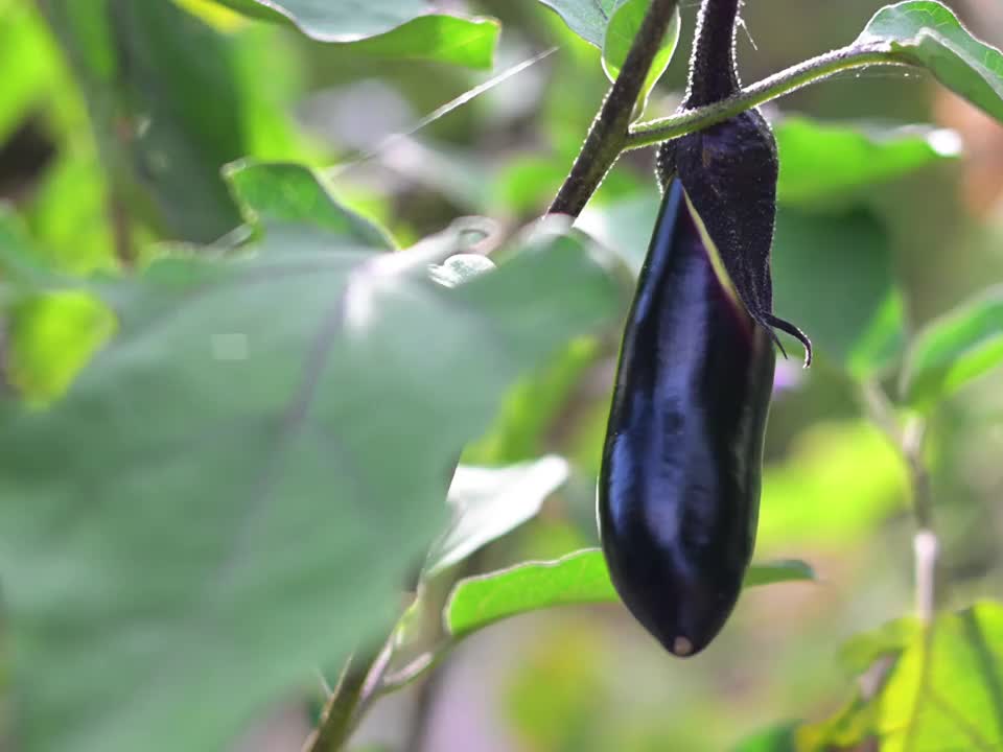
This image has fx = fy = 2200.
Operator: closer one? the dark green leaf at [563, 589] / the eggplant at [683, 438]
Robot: eggplant
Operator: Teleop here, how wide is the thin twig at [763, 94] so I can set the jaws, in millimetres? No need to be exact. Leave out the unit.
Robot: 5
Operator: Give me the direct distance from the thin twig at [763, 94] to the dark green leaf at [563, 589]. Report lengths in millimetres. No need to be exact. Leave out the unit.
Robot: 184
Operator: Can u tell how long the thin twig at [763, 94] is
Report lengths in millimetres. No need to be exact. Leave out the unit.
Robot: 74
